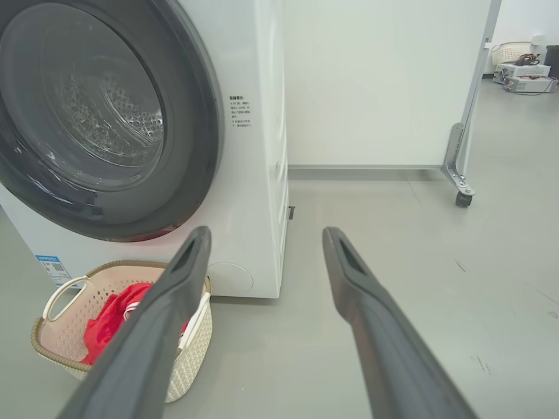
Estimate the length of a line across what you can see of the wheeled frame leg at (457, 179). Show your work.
Physical span ~ 23.4 cm
Opposite edges: (450, 134), (462, 206)
Span in the image = sqrt((462 - 450)**2 + (206 - 134)**2) = 73 px
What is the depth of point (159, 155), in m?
0.423
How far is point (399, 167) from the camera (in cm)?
99.9
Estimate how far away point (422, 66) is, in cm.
79.3
